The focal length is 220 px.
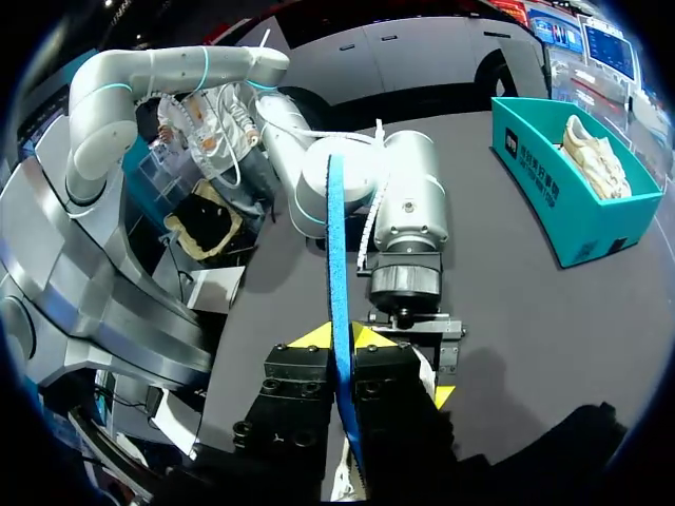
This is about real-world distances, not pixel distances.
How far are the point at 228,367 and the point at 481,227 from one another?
1.694 ft

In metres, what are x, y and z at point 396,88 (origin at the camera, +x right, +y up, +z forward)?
(0.565, 1.617, 1.890)

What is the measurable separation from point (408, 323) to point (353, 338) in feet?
0.43

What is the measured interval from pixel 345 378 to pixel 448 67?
2594mm

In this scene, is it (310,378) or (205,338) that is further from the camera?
(205,338)

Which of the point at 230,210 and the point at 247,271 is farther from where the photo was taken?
the point at 230,210

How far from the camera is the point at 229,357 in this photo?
33.9 centimetres

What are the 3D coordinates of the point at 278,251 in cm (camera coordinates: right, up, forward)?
(-13.7, -2.0, 47.5)

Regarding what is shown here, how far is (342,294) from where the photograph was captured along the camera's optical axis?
9.2cm

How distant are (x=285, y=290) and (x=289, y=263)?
0.206 feet

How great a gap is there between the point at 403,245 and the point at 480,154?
406 millimetres

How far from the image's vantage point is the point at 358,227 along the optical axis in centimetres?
43.3

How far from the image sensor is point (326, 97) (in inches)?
81.18

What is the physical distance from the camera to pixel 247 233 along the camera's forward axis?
168.6 cm

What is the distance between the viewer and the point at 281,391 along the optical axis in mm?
68

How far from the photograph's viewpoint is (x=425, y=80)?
1752mm

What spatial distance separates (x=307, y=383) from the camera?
7.2 cm

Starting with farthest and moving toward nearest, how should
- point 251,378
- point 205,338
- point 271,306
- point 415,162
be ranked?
point 205,338
point 271,306
point 251,378
point 415,162

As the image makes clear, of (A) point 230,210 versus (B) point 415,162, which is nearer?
(B) point 415,162

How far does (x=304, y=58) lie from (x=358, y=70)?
0.58 metres

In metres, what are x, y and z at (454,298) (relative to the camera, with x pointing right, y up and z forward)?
(0.157, -0.079, 0.279)

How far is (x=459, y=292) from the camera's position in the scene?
0.28 meters

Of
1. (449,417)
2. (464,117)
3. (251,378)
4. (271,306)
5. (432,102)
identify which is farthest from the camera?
(432,102)
